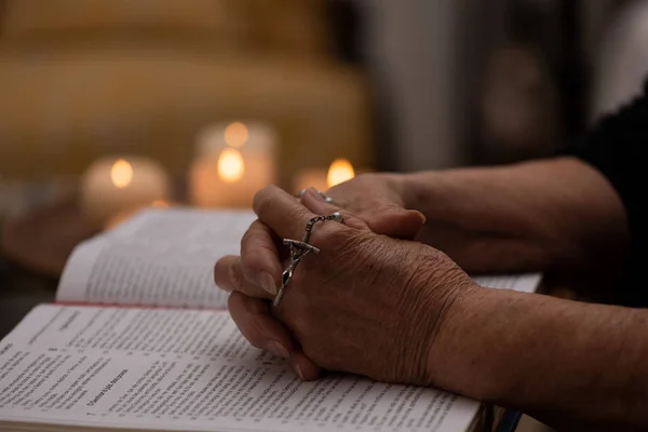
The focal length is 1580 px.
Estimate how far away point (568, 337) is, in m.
0.62
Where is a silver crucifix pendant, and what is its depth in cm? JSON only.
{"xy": [301, 252], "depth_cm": 65.1}
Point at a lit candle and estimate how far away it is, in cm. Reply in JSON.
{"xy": [121, 187], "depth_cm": 109.6}
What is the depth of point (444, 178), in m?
0.76
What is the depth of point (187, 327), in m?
0.70
